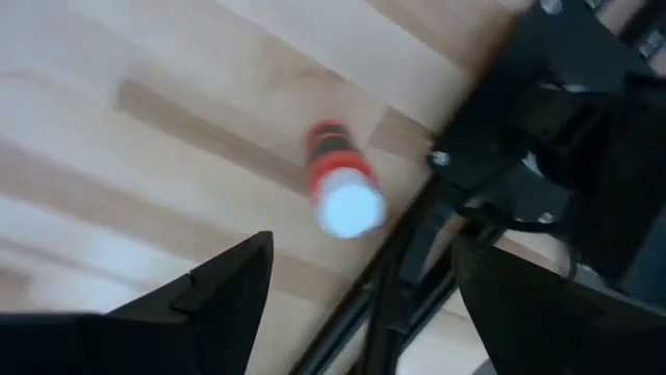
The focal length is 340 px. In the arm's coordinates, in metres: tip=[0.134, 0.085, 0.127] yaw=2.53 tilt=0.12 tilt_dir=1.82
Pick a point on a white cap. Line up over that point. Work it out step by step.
White cap: pixel (343, 195)
Going straight down, the gripper lands at: (348, 189)
Error right in the picture ≈ -0.002 m
Error up in the picture ≈ -0.003 m
Picture right, in the arm's axes = (cos(yaw), sin(yaw)) = (cos(2.53), sin(2.53)) = (-0.819, 0.574)
Picture up, in the arm's axes = (-sin(yaw), cos(yaw)) = (-0.574, -0.819)
Move = error right × picture right + error up × picture up = -0.002 × (-0.819, 0.574) + (-0.003) × (-0.574, -0.819) = (0.003, 0.001) m
New position = tip + move = (0.134, 0.085) + (0.003, 0.001) = (0.137, 0.086) m
Distance to move = √(0.003² + 0.001²) = 0.003 m
Lined up before moving (within 0.02 m)? 0.003 < 0.02, so yes
